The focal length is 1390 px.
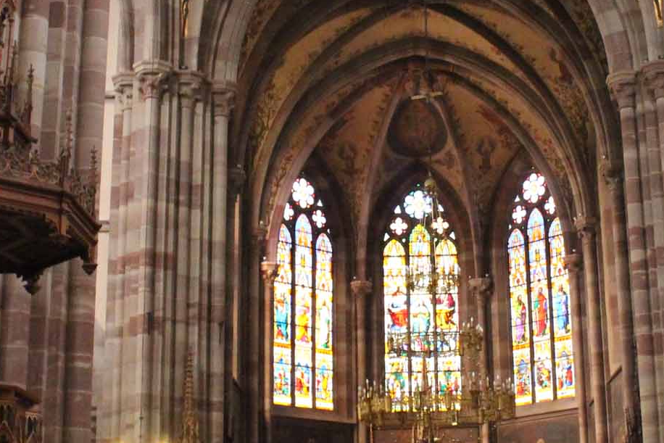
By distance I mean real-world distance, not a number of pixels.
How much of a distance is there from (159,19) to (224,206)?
10.7 feet

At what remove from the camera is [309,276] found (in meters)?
35.7

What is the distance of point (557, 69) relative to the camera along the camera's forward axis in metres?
30.1

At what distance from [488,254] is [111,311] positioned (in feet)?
54.2

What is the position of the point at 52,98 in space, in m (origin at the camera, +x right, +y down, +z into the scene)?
(-2.60, -1.14, 13.09)

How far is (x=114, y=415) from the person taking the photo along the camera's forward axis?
21.2 meters

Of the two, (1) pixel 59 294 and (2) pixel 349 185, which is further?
(2) pixel 349 185

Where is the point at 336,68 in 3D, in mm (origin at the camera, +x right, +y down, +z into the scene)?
(115, -3559, 32309)

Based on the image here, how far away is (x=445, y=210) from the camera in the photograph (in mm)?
36992

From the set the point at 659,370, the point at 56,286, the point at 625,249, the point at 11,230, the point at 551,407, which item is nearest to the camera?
the point at 11,230

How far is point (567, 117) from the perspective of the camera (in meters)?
30.9

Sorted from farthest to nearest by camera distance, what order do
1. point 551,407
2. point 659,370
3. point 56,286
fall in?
point 551,407 → point 659,370 → point 56,286

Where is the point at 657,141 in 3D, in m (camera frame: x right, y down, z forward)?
(5.28, -1.29, 22.34)

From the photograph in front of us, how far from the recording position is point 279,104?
31.1 meters

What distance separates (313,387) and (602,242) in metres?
8.57

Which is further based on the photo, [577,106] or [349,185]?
[349,185]

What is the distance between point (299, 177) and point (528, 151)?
586 centimetres

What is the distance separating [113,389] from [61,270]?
8.46 metres

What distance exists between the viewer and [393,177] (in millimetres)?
37041

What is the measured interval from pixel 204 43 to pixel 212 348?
5.17m

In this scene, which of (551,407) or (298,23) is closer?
(298,23)

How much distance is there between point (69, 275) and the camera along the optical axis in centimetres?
1329

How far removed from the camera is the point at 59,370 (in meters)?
12.9
